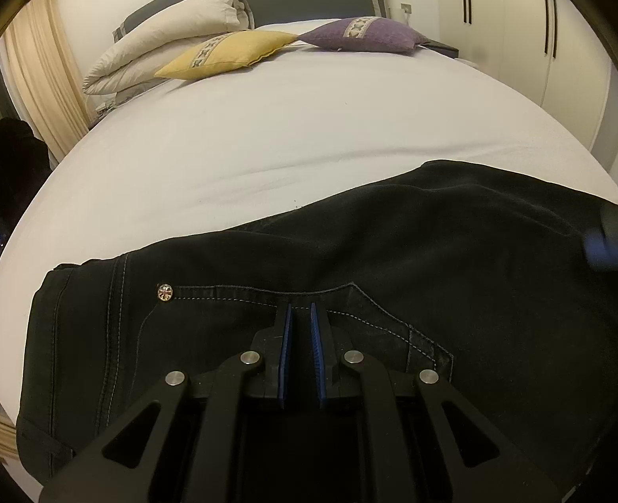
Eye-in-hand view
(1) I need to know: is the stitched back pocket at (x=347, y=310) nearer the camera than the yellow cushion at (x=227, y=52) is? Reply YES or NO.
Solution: YES
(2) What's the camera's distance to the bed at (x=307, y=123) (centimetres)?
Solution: It's roughly 32.9 cm from the lens.
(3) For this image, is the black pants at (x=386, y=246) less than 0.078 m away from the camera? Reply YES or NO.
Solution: NO
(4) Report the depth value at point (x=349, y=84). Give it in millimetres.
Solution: Close to 417 mm.
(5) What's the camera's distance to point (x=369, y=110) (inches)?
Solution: Its depth is about 13.4 in.
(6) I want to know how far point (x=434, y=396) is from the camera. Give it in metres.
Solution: About 0.062 m.
